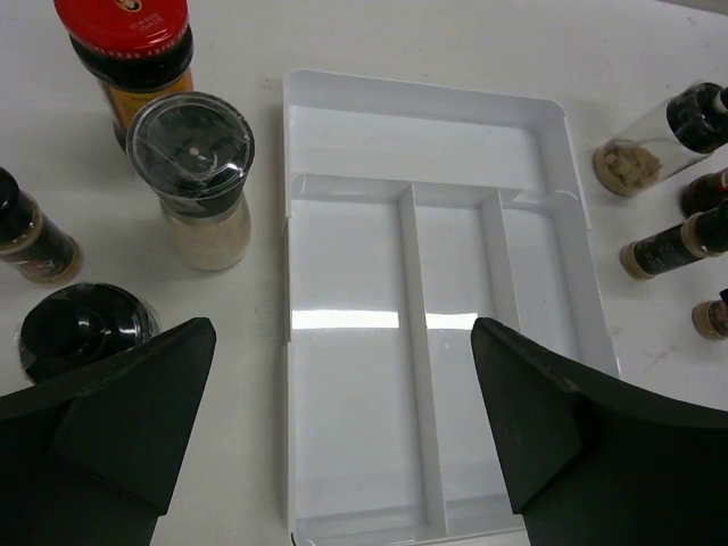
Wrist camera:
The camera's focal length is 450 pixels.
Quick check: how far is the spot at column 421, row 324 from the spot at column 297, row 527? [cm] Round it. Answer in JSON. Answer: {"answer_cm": 17}
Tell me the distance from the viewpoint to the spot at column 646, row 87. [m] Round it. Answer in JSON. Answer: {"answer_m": 0.53}
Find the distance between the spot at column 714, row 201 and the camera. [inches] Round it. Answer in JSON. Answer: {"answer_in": 18}
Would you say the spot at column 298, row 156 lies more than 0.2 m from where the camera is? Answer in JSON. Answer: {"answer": true}
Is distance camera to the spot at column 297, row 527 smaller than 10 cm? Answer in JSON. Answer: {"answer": false}
